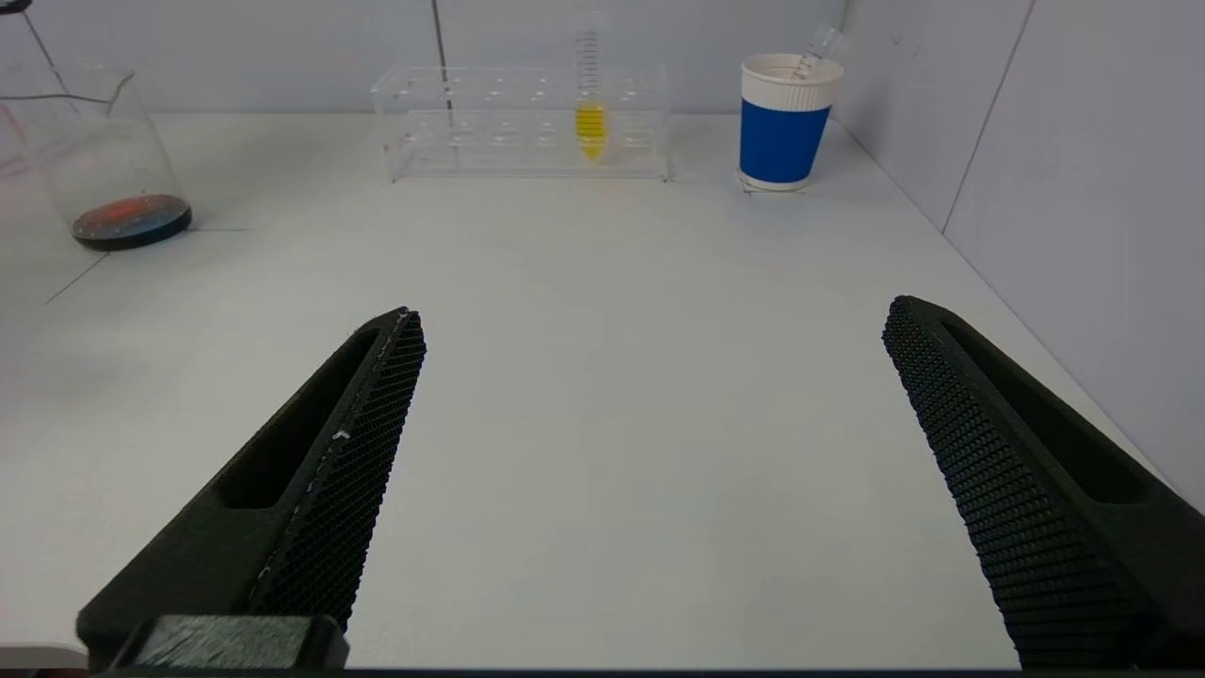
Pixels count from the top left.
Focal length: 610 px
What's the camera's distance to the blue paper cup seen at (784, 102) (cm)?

Approx. 45.4 centimetres

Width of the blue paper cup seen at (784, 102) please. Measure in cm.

Approx. 6.3 centimetres

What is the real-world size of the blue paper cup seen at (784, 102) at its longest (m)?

Approx. 0.108 metres

